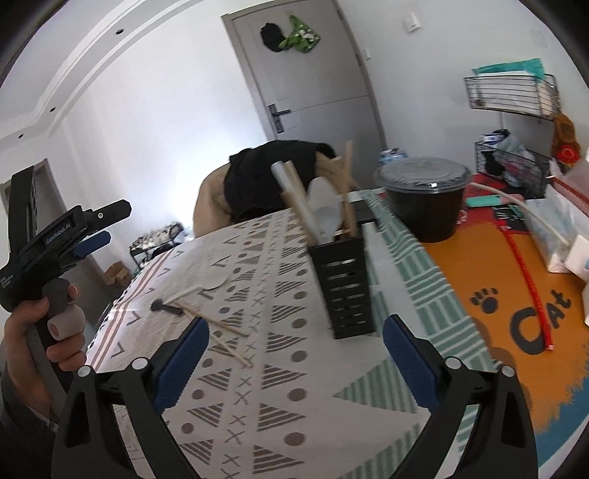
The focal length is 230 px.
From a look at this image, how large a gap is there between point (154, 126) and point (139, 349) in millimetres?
1887

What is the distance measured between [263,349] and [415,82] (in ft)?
4.130

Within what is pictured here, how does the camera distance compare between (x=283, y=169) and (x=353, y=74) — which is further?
(x=353, y=74)

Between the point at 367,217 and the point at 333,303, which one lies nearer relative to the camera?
the point at 367,217

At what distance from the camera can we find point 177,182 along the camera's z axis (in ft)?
5.596

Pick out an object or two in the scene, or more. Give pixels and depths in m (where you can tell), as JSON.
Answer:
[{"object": "orange cat mat", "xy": [515, 295]}, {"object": "black slotted utensil holder", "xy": [344, 291], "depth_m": 0.192}, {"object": "lidded black bowl", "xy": [423, 199], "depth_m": 0.266}]

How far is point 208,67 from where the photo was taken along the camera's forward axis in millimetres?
1191

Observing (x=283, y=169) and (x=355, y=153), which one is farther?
(x=355, y=153)

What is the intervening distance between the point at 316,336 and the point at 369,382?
8.4 centimetres

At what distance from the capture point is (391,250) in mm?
316

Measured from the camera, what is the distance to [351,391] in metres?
0.176

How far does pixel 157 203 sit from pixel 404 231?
211.6 cm

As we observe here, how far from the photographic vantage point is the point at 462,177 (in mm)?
242

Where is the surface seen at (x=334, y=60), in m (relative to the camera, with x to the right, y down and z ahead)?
(0.294, -1.407, 1.192)

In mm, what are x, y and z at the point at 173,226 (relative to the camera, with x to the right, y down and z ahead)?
(-1079, -234, 1818)

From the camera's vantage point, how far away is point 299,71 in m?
1.251

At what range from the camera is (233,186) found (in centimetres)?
62.2

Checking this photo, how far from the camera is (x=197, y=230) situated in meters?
0.679
